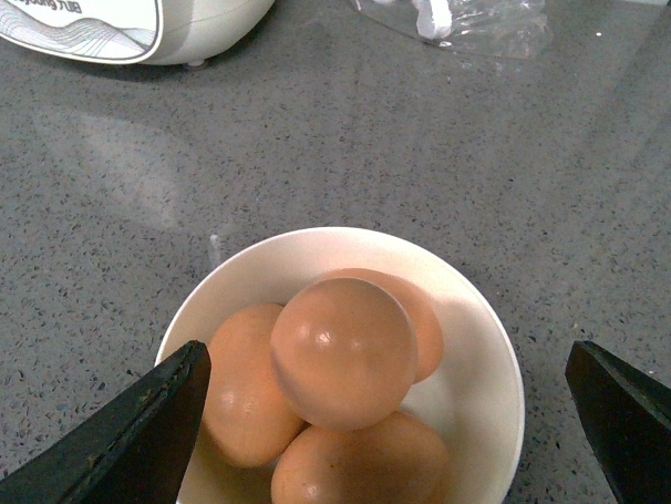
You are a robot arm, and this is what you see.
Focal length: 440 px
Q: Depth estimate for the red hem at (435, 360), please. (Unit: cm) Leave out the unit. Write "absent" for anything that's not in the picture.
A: absent
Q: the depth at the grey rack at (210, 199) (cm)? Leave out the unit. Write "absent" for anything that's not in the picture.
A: absent
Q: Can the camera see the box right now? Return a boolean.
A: False
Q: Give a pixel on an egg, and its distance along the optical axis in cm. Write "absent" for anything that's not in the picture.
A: (343, 352), 11.0 centimetres
